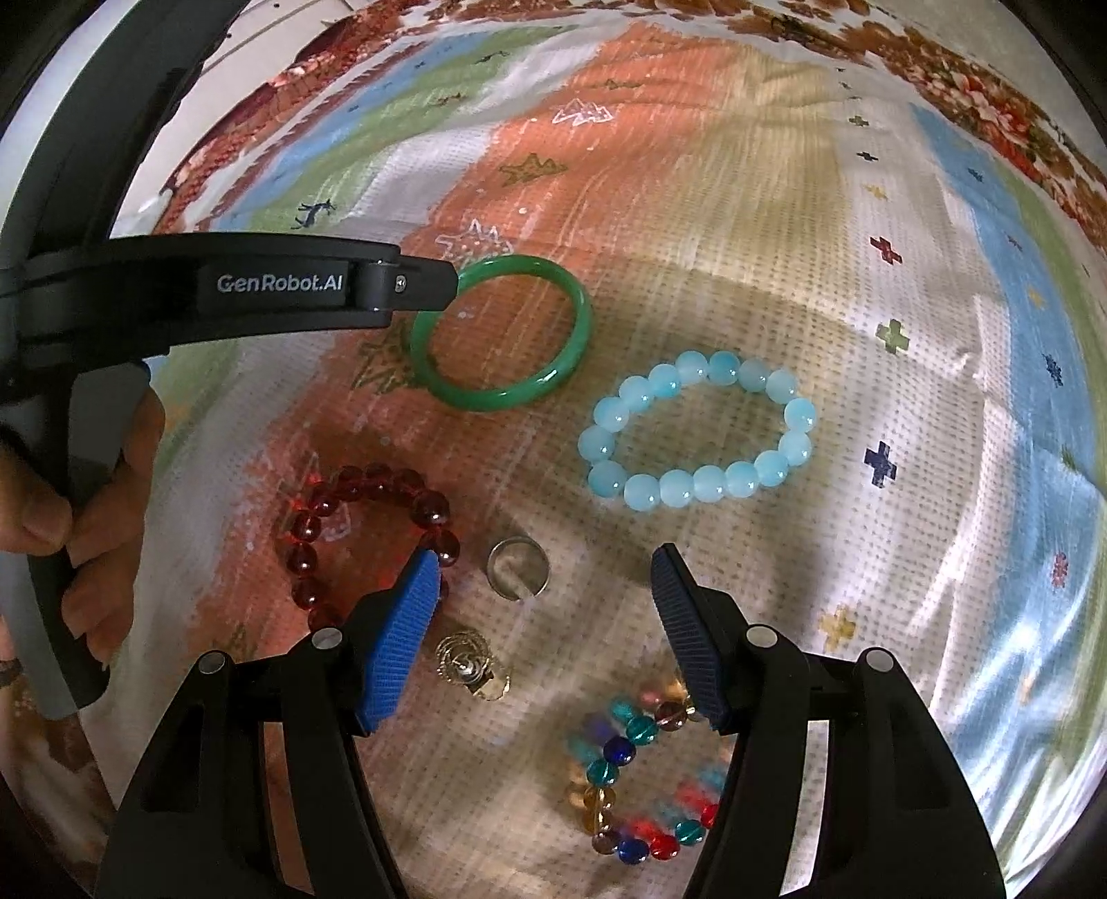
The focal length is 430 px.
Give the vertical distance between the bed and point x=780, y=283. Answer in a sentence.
Its height is 0.000 meters.
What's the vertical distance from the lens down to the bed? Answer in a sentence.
The camera is at 0.130 meters.
